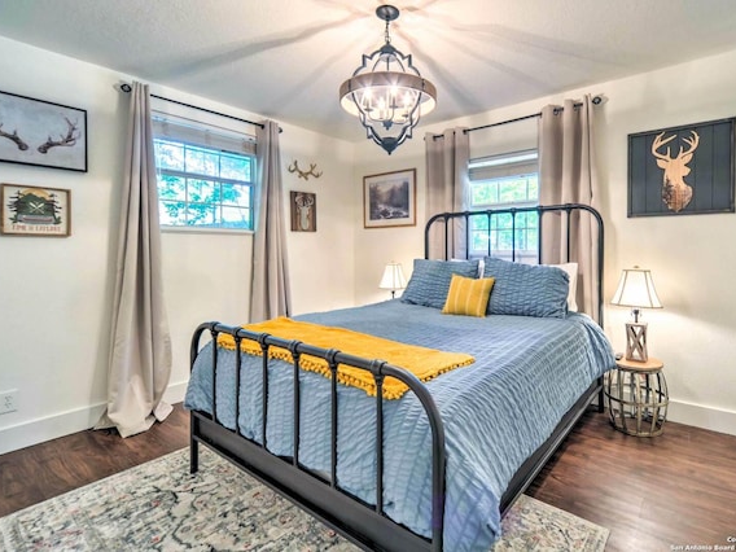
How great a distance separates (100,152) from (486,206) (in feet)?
9.71

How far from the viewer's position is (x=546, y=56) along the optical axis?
2.54 metres

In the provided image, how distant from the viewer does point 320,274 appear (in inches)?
166

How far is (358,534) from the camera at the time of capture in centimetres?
131

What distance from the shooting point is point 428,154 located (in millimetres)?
3776

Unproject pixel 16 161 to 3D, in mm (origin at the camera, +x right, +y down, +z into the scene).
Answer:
(-2052, -668, 2358)

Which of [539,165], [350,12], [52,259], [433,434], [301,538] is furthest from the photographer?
[539,165]

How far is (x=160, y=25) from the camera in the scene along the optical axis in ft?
7.13

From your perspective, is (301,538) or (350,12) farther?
(350,12)

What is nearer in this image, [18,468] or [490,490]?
[490,490]

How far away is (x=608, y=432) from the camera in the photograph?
8.49ft

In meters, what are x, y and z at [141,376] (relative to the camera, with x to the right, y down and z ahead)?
(-1.55, 0.69, 2.78)

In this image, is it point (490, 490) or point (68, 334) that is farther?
point (68, 334)

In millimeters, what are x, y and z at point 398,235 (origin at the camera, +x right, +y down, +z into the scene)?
(310, -416, 4146)

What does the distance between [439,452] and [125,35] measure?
105 inches

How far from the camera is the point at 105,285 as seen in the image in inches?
108

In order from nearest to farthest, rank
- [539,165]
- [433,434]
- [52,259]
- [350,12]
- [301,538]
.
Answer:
1. [433,434]
2. [301,538]
3. [350,12]
4. [52,259]
5. [539,165]

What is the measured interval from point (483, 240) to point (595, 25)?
1.75m

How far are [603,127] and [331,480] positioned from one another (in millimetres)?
3019

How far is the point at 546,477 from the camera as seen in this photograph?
81.0 inches

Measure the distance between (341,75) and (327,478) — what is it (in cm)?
251

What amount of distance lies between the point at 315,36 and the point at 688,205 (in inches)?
102

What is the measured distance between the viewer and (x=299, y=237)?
157 inches
